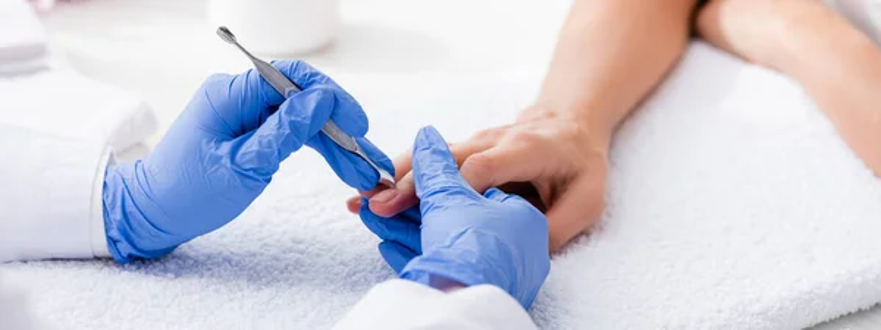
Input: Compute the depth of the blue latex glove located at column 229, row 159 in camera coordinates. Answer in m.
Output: 0.95 m
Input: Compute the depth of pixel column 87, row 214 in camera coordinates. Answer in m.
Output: 1.00 m
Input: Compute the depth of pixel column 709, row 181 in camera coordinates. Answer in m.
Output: 1.08 m
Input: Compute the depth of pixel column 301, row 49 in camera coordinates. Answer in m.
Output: 1.31 m
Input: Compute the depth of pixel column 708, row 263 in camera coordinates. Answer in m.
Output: 1.00 m
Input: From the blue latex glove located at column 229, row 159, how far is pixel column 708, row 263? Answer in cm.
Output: 29 cm
